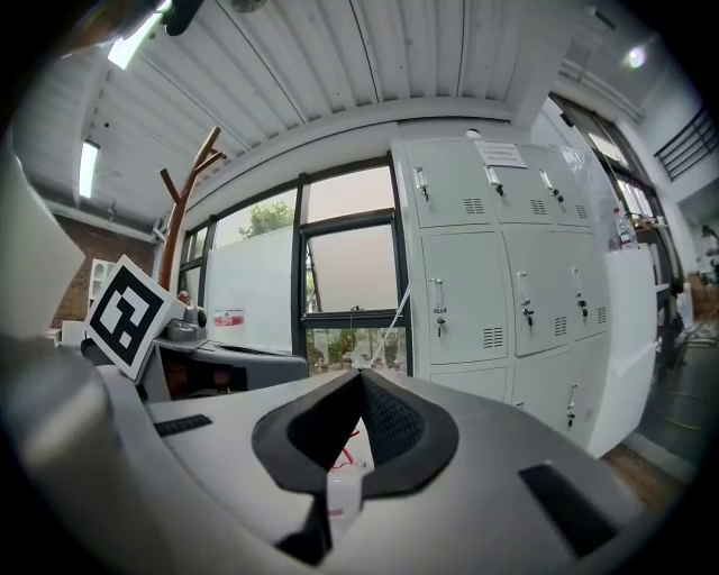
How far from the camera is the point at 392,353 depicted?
4.358 ft

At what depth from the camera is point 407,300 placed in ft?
3.903

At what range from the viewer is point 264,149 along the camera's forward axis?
51.41 inches

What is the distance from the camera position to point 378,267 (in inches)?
55.92

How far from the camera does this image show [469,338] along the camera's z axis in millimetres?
462

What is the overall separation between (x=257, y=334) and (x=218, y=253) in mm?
1321

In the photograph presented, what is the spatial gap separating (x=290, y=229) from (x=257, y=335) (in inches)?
45.31

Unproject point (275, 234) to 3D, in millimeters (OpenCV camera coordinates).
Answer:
(-916, -547, 1647)

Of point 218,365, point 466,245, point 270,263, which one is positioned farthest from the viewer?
point 270,263

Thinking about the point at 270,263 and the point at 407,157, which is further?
the point at 270,263

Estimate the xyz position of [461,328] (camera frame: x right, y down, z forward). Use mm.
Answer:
(306, 133, 473)

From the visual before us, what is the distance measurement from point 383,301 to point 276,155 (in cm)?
179.5

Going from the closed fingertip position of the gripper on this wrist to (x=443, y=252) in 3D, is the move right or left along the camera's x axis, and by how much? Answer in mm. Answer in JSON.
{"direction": "right", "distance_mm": 271}

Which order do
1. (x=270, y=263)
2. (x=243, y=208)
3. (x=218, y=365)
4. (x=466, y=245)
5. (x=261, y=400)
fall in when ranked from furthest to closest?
(x=243, y=208)
(x=270, y=263)
(x=466, y=245)
(x=218, y=365)
(x=261, y=400)

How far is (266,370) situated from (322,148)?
1864 millimetres

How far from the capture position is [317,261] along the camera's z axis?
156.6 cm

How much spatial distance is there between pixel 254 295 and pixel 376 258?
133.9 centimetres

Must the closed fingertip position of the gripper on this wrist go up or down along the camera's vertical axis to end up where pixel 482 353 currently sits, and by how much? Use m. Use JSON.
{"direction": "down", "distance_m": 0.159}

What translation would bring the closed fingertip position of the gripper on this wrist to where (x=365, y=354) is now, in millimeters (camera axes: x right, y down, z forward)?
(37, 525, 1257)

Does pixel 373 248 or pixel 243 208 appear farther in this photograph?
pixel 243 208

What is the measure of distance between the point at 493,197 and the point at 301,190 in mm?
1656

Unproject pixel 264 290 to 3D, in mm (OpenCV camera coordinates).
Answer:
(-1003, 49, 1603)

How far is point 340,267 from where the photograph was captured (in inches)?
59.21

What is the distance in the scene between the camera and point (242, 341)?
959 mm

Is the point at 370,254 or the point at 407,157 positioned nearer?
the point at 407,157

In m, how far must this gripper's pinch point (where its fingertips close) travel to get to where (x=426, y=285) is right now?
0.465

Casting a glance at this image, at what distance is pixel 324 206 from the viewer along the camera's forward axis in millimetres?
1593
